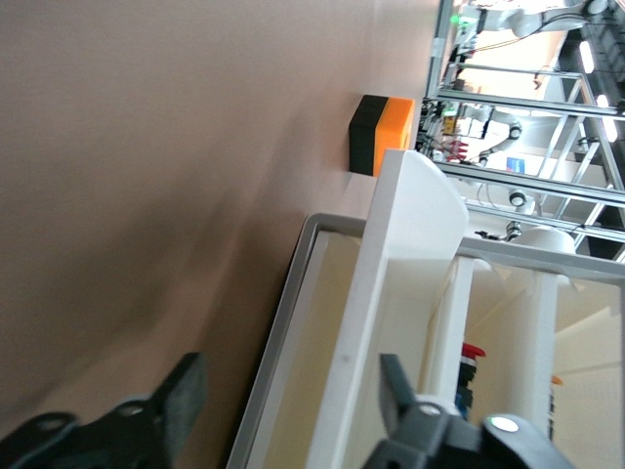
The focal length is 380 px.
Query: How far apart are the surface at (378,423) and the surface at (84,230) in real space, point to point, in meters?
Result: 0.271 m
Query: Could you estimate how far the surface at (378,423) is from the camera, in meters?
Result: 0.311 m
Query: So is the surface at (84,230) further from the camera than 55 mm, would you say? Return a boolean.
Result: true
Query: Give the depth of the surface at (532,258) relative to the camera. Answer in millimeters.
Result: 321 mm
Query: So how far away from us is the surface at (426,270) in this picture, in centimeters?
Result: 32.8 cm
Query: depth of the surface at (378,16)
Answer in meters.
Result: 0.467 m
